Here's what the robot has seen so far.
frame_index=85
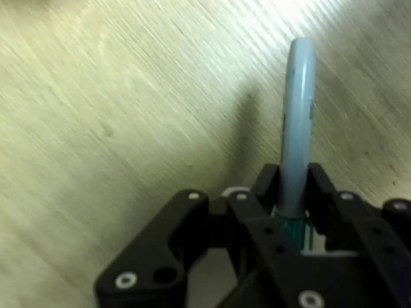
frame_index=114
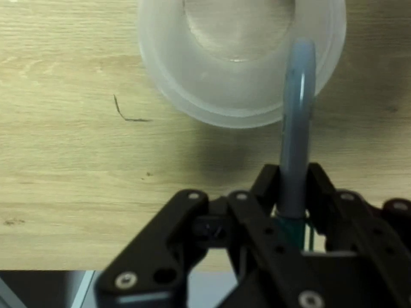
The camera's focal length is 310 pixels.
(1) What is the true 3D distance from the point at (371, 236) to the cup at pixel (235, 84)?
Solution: Around 16.0 centimeters
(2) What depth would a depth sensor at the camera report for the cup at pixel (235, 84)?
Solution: Around 22.9 centimeters
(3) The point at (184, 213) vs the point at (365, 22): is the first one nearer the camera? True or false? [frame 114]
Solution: True
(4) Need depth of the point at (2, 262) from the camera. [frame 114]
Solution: Around 45.0 centimeters
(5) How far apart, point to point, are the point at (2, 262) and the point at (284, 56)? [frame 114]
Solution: Around 45.9 centimeters
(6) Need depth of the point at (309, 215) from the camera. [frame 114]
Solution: Around 15.8 centimeters
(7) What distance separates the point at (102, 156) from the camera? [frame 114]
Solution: Around 32.1 centimeters
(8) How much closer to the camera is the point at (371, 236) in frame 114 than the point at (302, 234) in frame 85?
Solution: 6.1 centimeters
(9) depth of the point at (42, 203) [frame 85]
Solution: Around 27.0 centimeters
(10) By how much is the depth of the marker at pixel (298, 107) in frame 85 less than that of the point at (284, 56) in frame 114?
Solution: 8.5 centimeters
